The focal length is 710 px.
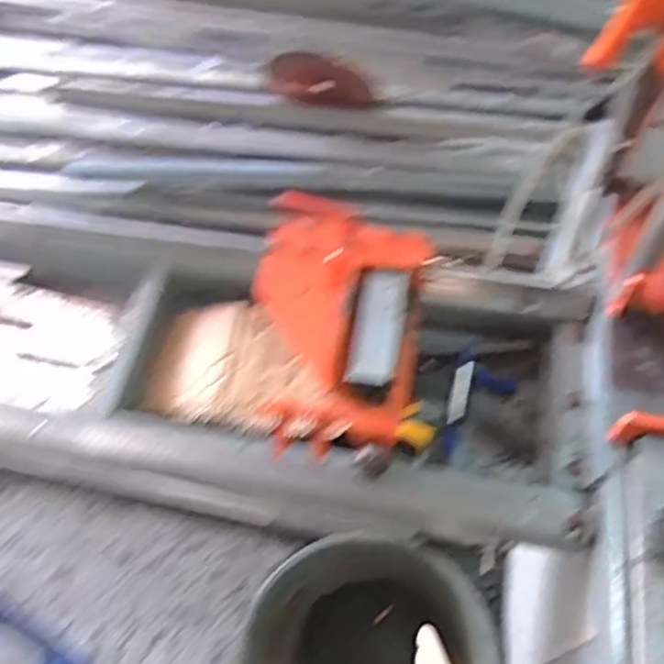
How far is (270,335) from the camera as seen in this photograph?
33.18 inches

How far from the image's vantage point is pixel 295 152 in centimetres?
175.5

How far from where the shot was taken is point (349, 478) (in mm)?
759

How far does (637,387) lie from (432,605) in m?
0.642

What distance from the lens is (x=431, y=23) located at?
191.2 cm

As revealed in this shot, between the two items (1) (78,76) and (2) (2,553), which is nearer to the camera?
(2) (2,553)

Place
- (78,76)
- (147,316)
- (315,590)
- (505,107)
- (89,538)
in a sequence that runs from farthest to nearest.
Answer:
(78,76), (505,107), (89,538), (315,590), (147,316)

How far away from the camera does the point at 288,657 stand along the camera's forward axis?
1.175 m

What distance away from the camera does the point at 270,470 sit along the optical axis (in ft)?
2.514

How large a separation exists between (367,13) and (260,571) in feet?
4.864

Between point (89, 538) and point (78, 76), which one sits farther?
point (78, 76)

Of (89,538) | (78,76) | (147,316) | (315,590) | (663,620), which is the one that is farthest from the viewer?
(78,76)

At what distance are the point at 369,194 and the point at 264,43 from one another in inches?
28.62

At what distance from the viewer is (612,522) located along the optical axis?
0.660 metres

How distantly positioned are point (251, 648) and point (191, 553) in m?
0.272

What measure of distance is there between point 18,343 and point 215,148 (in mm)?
668

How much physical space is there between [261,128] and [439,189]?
0.478m

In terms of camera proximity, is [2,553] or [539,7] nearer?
[2,553]

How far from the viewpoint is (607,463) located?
69.5cm

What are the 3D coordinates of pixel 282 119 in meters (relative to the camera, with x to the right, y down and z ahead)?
(-0.121, -0.525, 1.760)

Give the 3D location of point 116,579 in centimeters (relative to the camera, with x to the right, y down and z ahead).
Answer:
(-40.7, 46.8, 134.7)

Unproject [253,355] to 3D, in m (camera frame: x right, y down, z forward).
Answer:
(-0.091, 0.027, 0.829)

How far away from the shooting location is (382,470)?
2.402ft
